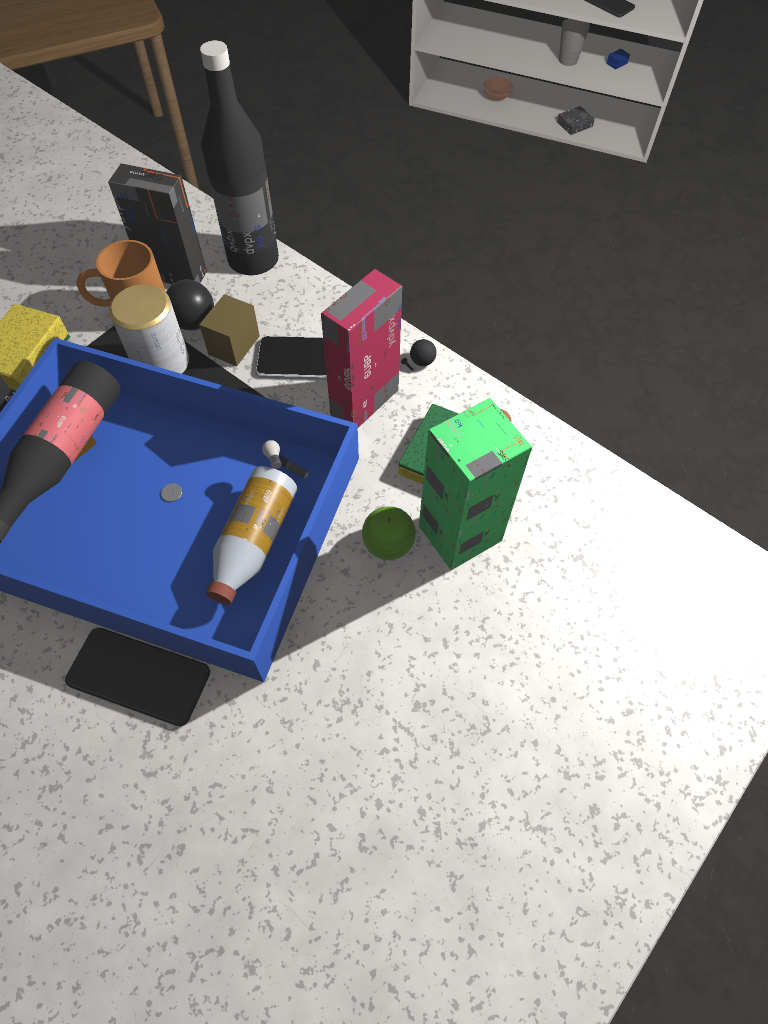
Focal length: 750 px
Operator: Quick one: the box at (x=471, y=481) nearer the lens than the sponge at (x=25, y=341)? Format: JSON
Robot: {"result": true}
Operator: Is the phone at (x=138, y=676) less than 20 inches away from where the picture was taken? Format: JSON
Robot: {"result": false}
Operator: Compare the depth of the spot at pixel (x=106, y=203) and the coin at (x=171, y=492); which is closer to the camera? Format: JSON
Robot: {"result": "coin at (x=171, y=492)"}
